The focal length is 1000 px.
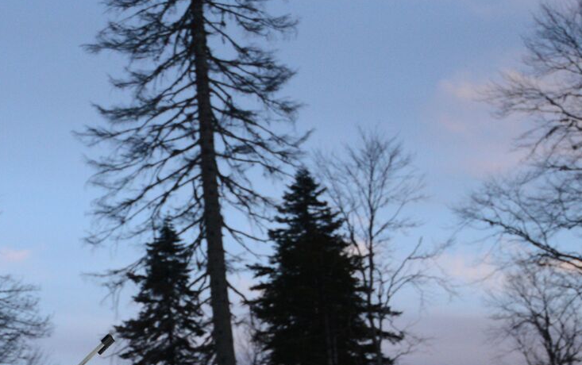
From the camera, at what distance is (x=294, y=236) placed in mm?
31786

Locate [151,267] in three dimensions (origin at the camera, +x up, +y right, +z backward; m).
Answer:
(-1.50, -2.49, -17.74)

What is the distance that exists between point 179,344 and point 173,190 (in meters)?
4.05

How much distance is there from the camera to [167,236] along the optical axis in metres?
18.6

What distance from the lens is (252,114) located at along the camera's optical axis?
18831 mm

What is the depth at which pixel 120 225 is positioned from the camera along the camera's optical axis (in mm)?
18146

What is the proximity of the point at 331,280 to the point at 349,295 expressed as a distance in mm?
739

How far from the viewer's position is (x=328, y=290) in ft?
101

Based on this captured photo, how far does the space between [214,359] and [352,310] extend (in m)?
11.6

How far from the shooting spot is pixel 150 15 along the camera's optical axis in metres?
19.0

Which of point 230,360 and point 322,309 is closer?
point 230,360

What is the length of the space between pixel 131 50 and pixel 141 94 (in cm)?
87

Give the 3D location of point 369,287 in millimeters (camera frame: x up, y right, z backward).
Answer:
(-2791, 2071, -26796)

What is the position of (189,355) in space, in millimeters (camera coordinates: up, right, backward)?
(-4943, -2886, -28295)

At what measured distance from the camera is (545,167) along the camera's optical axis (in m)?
23.0

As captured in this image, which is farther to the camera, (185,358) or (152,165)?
(185,358)

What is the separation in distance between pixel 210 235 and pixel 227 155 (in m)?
1.59

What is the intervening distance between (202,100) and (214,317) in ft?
13.4

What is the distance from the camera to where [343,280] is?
100ft

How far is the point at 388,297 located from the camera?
2688 centimetres

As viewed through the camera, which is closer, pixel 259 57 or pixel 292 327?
pixel 259 57
